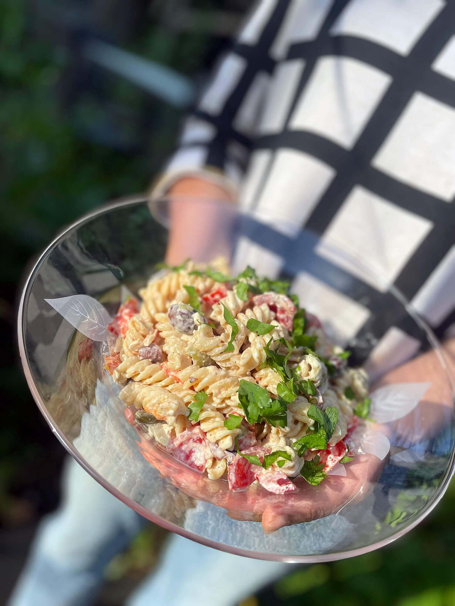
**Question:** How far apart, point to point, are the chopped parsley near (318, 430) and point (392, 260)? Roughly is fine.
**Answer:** About 205 millimetres, straight-line.

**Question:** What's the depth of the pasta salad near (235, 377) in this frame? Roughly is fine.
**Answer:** 414 millimetres from the camera.

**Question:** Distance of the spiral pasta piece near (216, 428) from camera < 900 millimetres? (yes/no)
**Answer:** yes

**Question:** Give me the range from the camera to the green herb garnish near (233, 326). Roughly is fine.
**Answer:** Close to 420 millimetres.

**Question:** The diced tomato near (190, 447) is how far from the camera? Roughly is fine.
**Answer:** Depth: 402 millimetres.

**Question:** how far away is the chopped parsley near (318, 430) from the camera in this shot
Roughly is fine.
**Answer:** Looks like 407 millimetres.

